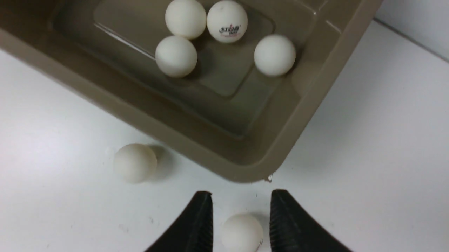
Suppose the robot spins its wrist half a turn around the camera's viewing axis. Would the plain off-white ball at pixel (134,158) then appear left or right of the table tennis ball at pixel (226,15)?
Right
Once the picture is given a quarter turn to the left, is the table tennis ball at pixel (226,15) positioned higher or lower than the plain off-white ball at pixel (134,158)?
Higher
